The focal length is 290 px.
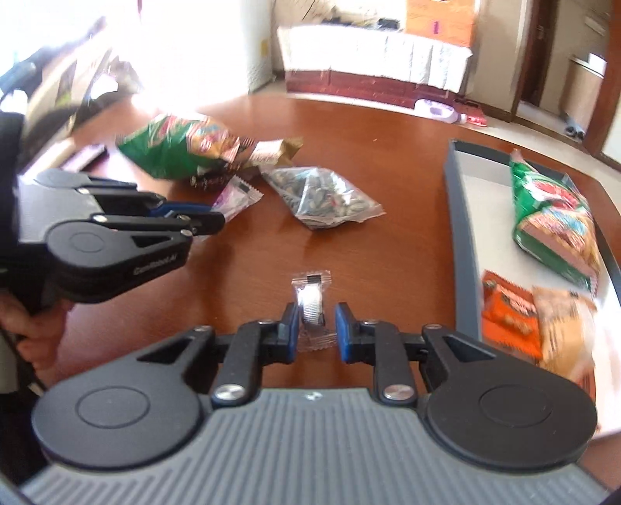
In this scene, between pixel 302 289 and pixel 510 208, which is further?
pixel 510 208

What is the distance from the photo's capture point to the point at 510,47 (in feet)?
4.316

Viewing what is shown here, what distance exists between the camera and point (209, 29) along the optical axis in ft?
4.680

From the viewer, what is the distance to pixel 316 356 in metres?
0.166

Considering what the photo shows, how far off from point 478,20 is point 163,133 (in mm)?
2156

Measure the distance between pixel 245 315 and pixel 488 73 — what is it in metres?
2.248

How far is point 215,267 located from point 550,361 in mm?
248

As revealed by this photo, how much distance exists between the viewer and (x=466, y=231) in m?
0.186

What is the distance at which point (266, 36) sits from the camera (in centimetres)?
177.3

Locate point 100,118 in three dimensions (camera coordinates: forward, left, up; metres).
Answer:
(0.540, 0.559, 0.317)

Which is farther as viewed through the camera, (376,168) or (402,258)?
(376,168)

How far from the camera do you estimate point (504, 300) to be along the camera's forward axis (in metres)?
0.154

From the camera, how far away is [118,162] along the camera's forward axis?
35.3 centimetres

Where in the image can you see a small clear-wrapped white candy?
(311, 299)

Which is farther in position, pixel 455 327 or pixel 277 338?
pixel 455 327

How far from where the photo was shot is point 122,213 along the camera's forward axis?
168 millimetres

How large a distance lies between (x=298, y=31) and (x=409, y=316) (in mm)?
1936

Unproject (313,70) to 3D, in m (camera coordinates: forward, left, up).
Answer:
(1.690, 0.020, 1.139)
